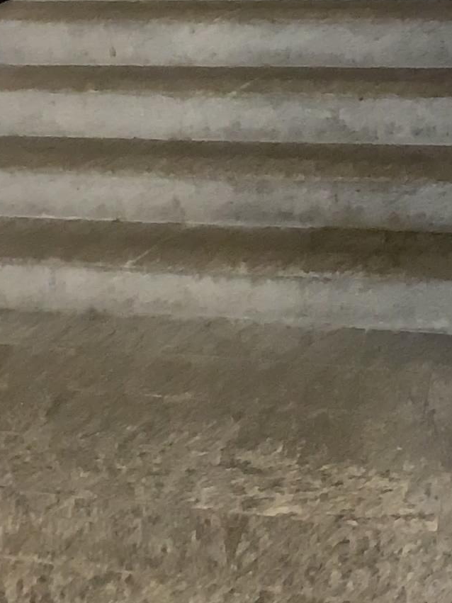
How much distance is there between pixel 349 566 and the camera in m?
2.23

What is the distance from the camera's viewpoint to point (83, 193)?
341cm

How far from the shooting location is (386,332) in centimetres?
299

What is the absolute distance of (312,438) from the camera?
262 cm

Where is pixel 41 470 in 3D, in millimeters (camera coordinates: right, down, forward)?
(-410, 372, 2590)

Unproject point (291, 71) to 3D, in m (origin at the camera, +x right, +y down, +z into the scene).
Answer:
(0.21, -0.74, 3.60)

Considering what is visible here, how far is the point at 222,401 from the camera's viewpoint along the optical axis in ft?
9.13

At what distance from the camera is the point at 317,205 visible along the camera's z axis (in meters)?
3.24

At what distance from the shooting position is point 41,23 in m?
3.94

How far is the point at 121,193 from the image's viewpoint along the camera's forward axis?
3.39 metres

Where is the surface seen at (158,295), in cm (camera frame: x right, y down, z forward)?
(-19, -2, 318)

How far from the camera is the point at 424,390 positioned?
2761mm
